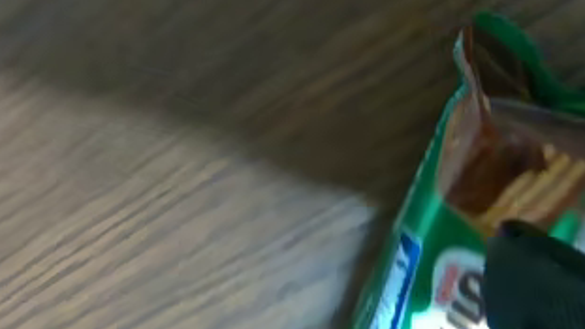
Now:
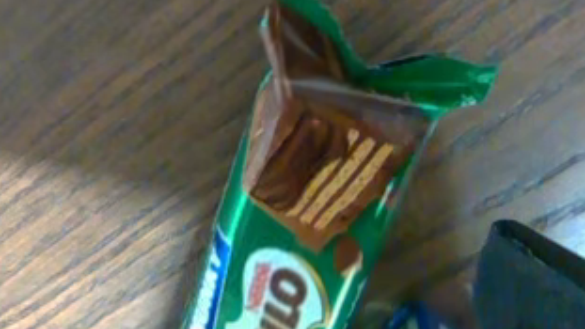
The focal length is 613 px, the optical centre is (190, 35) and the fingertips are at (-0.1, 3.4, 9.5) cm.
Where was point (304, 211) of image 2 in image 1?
[497, 217]
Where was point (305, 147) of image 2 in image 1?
[502, 158]
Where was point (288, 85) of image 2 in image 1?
[487, 102]
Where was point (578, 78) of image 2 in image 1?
out of view
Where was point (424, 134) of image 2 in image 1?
out of view
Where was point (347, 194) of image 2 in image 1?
[541, 204]
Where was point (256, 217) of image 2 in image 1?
[448, 220]
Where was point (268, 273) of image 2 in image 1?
[457, 273]
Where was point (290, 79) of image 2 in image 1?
[488, 97]
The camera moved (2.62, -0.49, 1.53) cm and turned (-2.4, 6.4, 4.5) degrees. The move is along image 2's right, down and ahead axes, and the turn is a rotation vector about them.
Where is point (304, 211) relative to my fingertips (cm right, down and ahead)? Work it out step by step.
Same point in image 1: (497, 217)
Lens distortion: small
Corrected for the turn = (497, 217) rotated by (2.4, -6.4, -4.5) degrees = (424, 161)
Disparity in x = 424 − 304 = 120 px
Pixels from centre = 424 − 190 = 234 px
Depth = (focal length × move right − pixels from centre × move ahead) / disparity = (613 × 2.62 − 234 × 1.53) / 120 = (1606.06 − 358.02) / 120 = 1248.04 / 120 = 10.4 cm
Right of the camera = (x − centre x) × depth / focal length = (304 − 190) × 10.4 / 613 = 1.9 cm
Down from the camera = (y − centre y) × depth / focal length = (211 − 35) × 10.4 / 613 = 3.0 cm
Offset = (right, down, depth) − fingertips = (1.9, 3.0, 10.4) − (-0.1, 3.4, 9.5) = (2.0, -0.4, 0.9) cm
Between the fingers? maybe
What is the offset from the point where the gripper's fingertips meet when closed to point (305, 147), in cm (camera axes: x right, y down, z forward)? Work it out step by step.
Same point in image 1: (502, 158)
Lens distortion: small
Corrected for the turn = (502, 158) rotated by (2.4, -6.4, -4.5) degrees = (426, 105)
Disparity in x = 426 − 305 = 121 px
Pixels from centre = 426 − 190 = 236 px
Depth = (focal length × move right − pixels from centre × move ahead) / disparity = (613 × 2.62 − 236 × 1.53) / 121 = (1606.06 − 361.08) / 121 = 1244.98 / 121 = 10.3 cm
Right of the camera = (x − centre x) × depth / focal length = (305 − 190) × 10.3 / 613 = 1.9 cm
Down from the camera = (y − centre y) × depth / focal length = (147 − 35) × 10.3 / 613 = 1.9 cm
Offset = (right, down, depth) − fingertips = (1.9, 1.9, 10.3) − (-0.1, 3.4, 9.5) = (2.0, -1.5, 0.8) cm
Between the fingers? maybe
